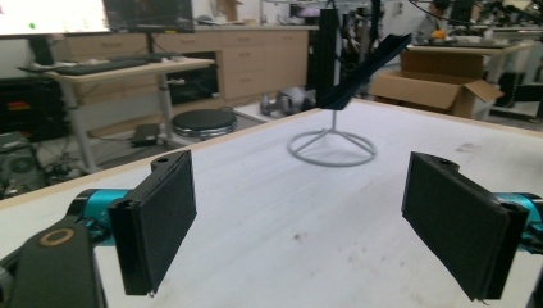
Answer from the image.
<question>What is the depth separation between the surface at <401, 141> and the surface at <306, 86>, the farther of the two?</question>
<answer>~3.34 m</answer>
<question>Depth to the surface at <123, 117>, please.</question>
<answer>~1.77 m</answer>
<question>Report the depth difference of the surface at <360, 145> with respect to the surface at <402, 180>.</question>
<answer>~0.08 m</answer>
